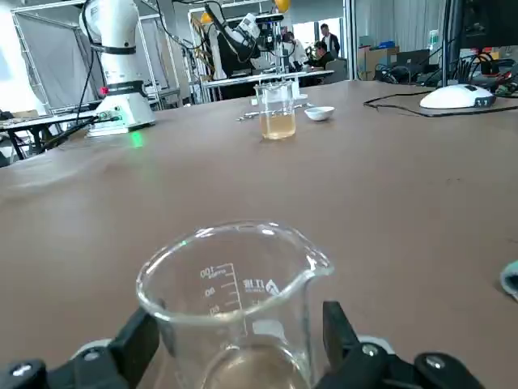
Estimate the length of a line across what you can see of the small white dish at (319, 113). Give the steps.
True size ≈ 5.7 cm
Opposite edges: (306, 115), (332, 113)
Apparent size = √((332 − 306)² + (115 − 113)²) = 26 px
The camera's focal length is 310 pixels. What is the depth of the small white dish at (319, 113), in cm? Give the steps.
Distance from the camera = focal length × true size / apparent size = 310 × 5.7 / 26 = 68.0 cm
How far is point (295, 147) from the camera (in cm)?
53.9
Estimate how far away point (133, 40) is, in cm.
101.0
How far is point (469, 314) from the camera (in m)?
0.160
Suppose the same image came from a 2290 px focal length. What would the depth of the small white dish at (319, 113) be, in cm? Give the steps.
Distance from the camera = focal length × true size / apparent size = 2290 × 5.7 / 26 = 502.0 cm
